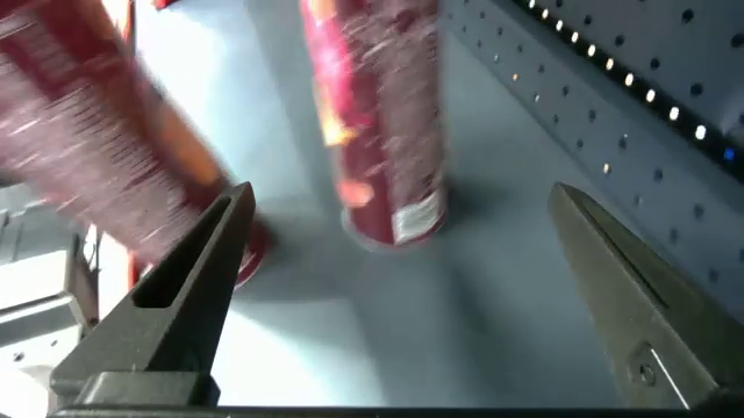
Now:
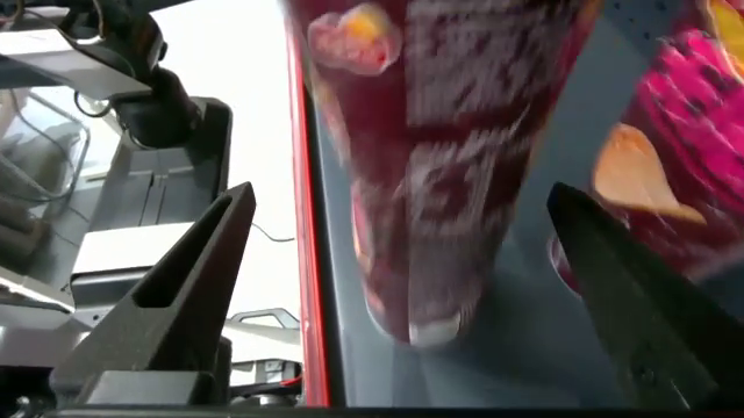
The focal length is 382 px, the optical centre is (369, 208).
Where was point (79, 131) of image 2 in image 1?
out of view
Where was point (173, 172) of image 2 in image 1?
[30, 207]
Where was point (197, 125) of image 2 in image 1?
hidden
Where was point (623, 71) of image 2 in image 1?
hidden
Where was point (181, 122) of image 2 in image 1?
hidden
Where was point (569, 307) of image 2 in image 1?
[360, 251]
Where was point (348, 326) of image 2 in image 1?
hidden
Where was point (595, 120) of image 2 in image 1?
hidden
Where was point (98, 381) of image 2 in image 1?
on the gripper
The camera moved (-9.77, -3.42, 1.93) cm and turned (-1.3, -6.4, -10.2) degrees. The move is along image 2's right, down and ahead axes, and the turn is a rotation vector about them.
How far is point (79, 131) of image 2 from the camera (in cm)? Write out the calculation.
Same point in image 1: out of view, so can't triangulate
Depth by eye ≈ 186.7 cm
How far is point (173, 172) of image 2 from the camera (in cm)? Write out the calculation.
Same point in image 1: (30, 207)
Lens distortion: small
With the camera's turn undone = (30, 207) rotated by (1.3, 6.4, 10.2) degrees = (105, 147)
Disparity in x = 105 − 173 = -68 px
Pixels from centre = 105 − 369 = -264 px
Depth = (focal length × move right − pixels from centre × move ahead) ÷ disparity = (382 × (-9.77) − (-264) × 1.93) ÷ (-68) = (-3732.14 − (-509.52)) ÷ (-68) = -3222.62 ÷ (-68) = 47.4 cm
